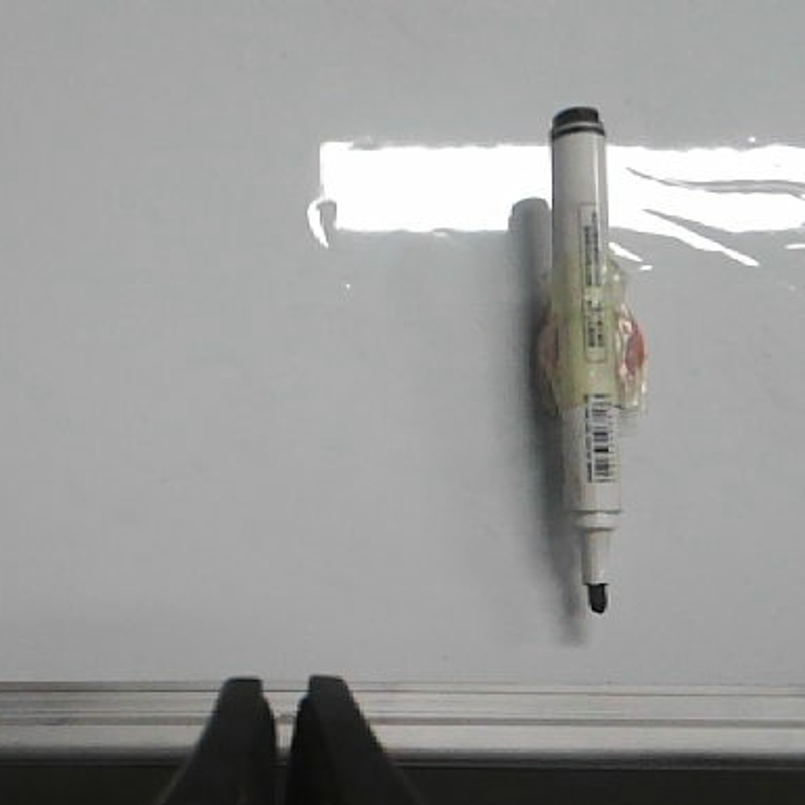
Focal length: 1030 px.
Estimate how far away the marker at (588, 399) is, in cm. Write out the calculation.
True size: about 13.3 cm
Edges: (585, 107), (591, 607)
Size in the image = sqrt((591 - 585)^2 + (607 - 107)^2) = 500 px
Distance from the camera = focal length * true size / size in the image = 1030 * 13.3 / 500 = 27.4 cm
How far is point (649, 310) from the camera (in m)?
0.302
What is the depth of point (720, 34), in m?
0.322
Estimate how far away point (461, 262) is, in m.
0.303
